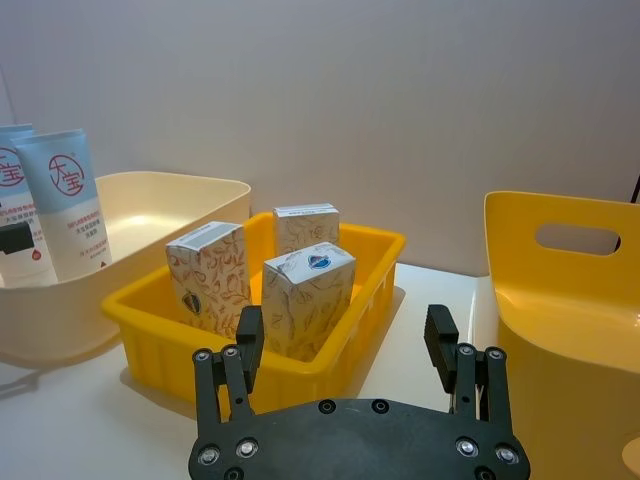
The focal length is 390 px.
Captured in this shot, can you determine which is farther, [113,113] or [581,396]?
[113,113]

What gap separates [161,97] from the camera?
58.7 cm

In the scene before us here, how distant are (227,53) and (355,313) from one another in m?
0.409

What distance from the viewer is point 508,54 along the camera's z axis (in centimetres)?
39.9

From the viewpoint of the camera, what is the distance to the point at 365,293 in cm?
30.9

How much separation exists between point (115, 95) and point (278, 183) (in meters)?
0.314

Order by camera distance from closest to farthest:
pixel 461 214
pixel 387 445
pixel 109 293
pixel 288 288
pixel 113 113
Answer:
pixel 387 445 < pixel 288 288 < pixel 109 293 < pixel 461 214 < pixel 113 113

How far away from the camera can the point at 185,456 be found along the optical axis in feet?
0.829

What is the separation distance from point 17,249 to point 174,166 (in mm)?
380

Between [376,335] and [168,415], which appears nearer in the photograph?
[168,415]

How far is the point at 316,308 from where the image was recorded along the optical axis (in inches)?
11.07

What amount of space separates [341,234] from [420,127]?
15.7cm

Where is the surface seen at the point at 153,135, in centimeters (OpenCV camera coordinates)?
(-26.7, -16.6, 62.1)

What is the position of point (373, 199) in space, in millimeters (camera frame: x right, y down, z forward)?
(67, -53, 513)

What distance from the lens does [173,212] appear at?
63.5 centimetres

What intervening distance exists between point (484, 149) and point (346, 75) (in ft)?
0.599

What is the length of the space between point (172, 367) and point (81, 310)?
10.2 cm

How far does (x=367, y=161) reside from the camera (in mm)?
498

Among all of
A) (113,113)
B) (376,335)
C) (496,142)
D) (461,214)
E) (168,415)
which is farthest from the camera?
(113,113)

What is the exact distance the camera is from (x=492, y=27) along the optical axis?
1.299ft

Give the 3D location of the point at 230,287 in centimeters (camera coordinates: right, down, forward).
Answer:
(-7.9, 4.1, 34.0)

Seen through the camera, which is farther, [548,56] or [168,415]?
[548,56]

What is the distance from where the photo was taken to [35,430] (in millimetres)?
271
